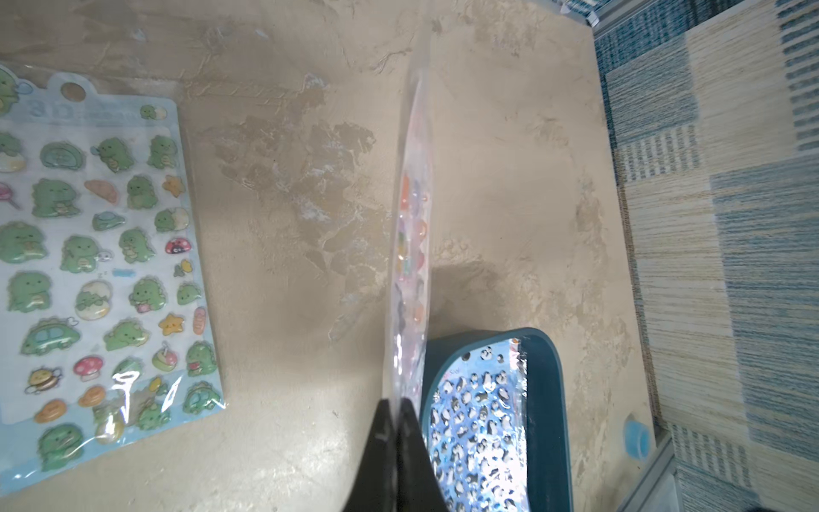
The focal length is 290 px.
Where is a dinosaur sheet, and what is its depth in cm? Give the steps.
Pixel: (101, 265)
Opposite edges: (113, 94), (113, 449)
Apparent size = 449 − 94 = 355 px
Actual size ≈ 19.2 cm
Depth = focal length × actual size / apparent size = 290 × 19.2 / 355 = 15.7 cm
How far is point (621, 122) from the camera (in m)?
0.525
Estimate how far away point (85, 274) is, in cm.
15.8
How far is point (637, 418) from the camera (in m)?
0.474
